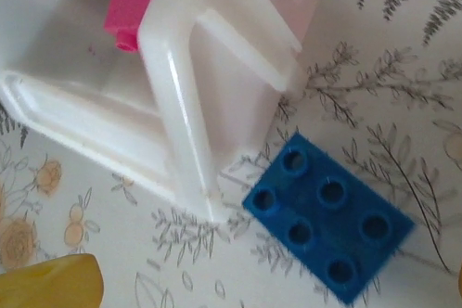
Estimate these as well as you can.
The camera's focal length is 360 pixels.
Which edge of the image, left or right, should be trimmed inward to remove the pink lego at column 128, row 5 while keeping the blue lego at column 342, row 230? left
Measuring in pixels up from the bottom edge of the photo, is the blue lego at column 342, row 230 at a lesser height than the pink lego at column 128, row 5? yes
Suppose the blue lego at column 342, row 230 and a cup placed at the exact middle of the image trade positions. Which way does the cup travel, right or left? right
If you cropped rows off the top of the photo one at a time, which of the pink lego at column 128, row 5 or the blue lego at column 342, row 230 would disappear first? the pink lego
